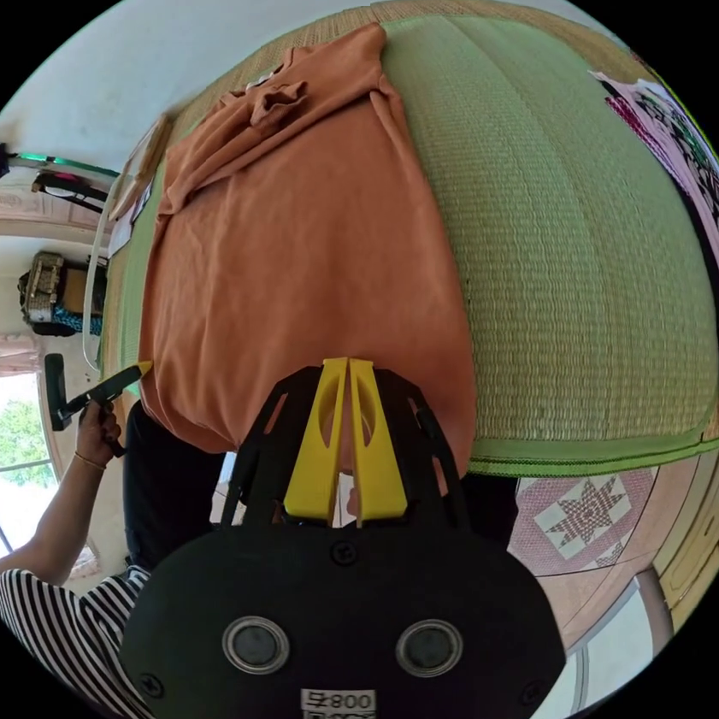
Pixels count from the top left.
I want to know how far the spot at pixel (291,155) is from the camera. Approximately 0.228 m.
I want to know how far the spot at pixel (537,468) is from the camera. Approximately 0.145 m.
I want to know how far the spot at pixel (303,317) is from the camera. Approximately 0.217 m.
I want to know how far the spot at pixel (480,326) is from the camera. Approximately 0.167 m.
